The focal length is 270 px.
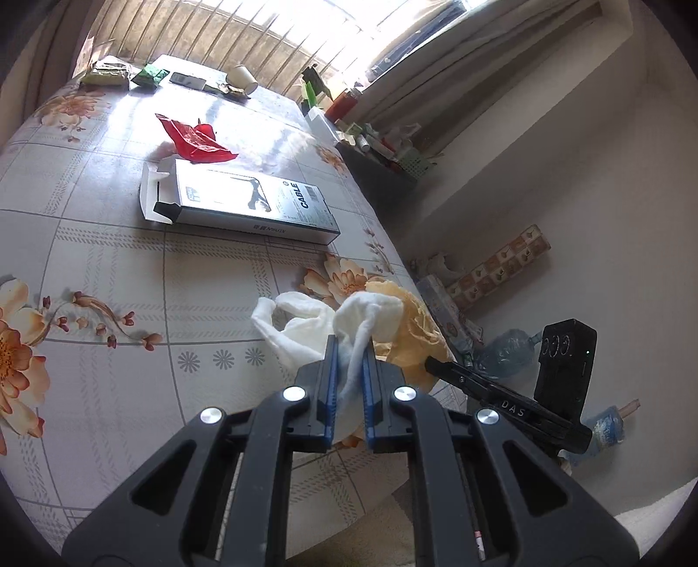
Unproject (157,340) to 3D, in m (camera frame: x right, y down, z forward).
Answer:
(-0.120, 0.039, 0.131)

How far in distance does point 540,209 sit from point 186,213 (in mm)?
1881

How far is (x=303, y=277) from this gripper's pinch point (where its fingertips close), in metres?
0.14

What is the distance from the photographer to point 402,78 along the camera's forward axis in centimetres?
101.0

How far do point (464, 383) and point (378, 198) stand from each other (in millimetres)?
1160

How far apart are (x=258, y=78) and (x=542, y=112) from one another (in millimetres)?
1943

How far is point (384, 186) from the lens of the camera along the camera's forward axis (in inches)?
47.02

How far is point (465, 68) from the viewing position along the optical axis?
94.2 cm

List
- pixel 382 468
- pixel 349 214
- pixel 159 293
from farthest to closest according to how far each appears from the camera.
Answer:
pixel 349 214, pixel 382 468, pixel 159 293

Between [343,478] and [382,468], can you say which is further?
[382,468]

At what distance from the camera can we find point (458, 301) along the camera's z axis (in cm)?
156.4

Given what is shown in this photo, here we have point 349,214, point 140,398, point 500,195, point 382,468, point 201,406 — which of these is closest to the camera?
point 140,398

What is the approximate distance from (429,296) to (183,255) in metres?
1.45

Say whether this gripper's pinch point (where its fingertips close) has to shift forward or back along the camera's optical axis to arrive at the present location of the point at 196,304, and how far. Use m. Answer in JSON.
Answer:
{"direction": "forward", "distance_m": 0.035}

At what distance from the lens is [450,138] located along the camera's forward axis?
1.29 meters

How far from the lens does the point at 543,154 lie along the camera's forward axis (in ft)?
3.73

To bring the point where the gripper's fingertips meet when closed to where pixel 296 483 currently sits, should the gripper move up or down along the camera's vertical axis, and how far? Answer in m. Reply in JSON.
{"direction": "down", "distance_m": 0.098}

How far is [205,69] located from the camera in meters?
0.51

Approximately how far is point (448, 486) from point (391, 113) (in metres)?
1.44

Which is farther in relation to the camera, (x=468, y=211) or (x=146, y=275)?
(x=468, y=211)

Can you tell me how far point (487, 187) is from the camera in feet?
4.21

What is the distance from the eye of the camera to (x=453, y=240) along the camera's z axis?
1.65 meters

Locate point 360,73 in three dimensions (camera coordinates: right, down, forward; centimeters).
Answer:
(6.4, -133.2, 137.4)

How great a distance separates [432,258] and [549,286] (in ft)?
2.66

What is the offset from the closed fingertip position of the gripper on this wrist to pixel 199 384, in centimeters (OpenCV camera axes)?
(-9.3, 3.1, 0.5)

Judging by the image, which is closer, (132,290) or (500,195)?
(132,290)

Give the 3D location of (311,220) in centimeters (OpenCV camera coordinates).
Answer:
(-4.1, -6.0, 27.4)
